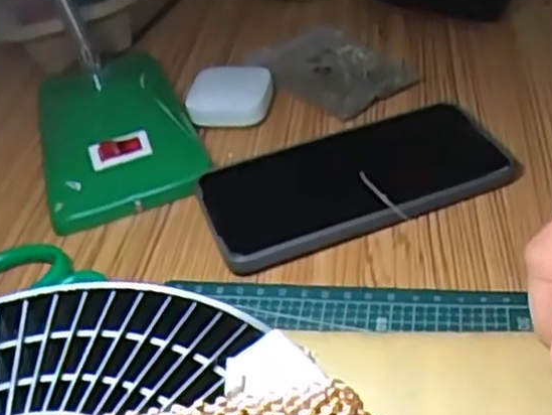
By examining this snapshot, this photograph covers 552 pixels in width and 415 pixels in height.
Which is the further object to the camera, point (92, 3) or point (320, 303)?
point (92, 3)

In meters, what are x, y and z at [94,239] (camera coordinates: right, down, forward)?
(-0.096, 0.017, 0.403)

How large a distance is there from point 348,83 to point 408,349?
0.724 ft

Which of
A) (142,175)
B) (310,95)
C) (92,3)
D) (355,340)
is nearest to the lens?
(355,340)

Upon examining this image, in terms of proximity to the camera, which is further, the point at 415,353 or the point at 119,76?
the point at 119,76

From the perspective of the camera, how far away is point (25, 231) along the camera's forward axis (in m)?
0.42

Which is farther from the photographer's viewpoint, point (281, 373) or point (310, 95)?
point (310, 95)

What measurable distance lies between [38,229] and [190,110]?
0.373ft

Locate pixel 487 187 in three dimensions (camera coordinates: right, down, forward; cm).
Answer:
(10.8, -1.0, 37.6)

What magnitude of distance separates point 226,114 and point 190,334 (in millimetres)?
312

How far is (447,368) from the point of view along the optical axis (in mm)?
277

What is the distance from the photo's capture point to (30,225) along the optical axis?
42.2cm

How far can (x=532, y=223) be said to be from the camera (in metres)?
0.59

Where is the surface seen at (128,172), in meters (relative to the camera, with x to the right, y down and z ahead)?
(-0.082, -0.019, 0.420)

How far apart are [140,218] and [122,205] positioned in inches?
0.49

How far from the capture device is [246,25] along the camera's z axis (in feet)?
2.01

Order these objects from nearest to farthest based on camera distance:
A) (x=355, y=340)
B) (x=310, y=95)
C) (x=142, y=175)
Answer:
1. (x=355, y=340)
2. (x=142, y=175)
3. (x=310, y=95)

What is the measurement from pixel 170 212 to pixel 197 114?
7.6 cm

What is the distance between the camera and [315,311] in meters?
0.34

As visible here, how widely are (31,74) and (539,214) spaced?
0.40 metres

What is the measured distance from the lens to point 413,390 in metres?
0.27

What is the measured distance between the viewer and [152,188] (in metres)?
0.42

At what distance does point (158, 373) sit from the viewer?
151mm
